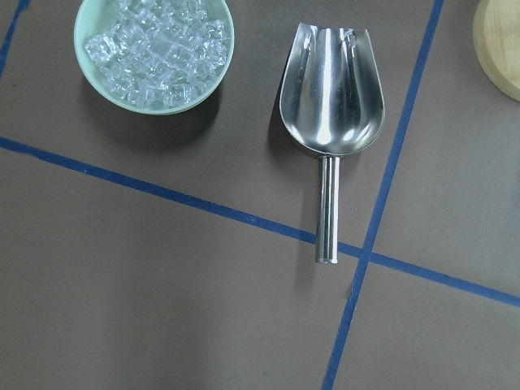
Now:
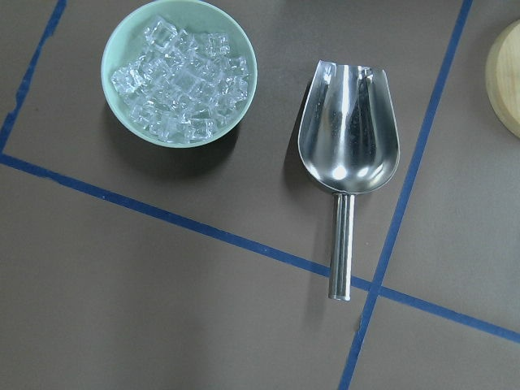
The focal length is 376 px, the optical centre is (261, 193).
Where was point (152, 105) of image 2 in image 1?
[129, 73]
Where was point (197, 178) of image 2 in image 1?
[179, 149]
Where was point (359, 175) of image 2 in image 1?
[344, 138]
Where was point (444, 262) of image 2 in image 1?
[436, 225]
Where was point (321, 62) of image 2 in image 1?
[301, 24]
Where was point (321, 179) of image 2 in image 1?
[304, 142]
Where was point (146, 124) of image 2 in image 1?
[124, 93]
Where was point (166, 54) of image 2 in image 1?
[142, 21]
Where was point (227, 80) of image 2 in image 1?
[205, 45]
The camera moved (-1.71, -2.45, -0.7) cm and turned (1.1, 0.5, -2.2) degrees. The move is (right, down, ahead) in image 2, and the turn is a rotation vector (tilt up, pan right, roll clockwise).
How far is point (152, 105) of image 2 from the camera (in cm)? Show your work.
In image 1: (129, 73)
Lens distortion: small
Without the rotation = (129, 73) rotated by (-1.1, -0.5, 2.2) degrees = (131, 76)
Parallax in y = 76 - 105 = -29 px
Pixels from centre = 76 - 193 = -117 px
Depth = (focal length * move down - pixels from centre * move ahead) / parallax = (376 * (-2.45) - (-117) * (-0.7)) / (-29) = (-921.2 - 81.9) / (-29) = -1003.1 / (-29) = 34.6 cm
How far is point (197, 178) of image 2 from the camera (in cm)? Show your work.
In image 1: (179, 149)
Lens distortion: small
Without the rotation = (179, 149) rotated by (-1.1, -0.5, 2.2) degrees = (177, 153)
Parallax in y = 153 - 178 = -25 px
Pixels from centre = 153 - 193 = -40 px
Depth = (focal length * move down - pixels from centre * move ahead) / parallax = (376 * (-2.45) - (-40) * (-0.7)) / (-25) = (-921.2 - 28) / (-25) = -949.2 / (-25) = 38.0 cm
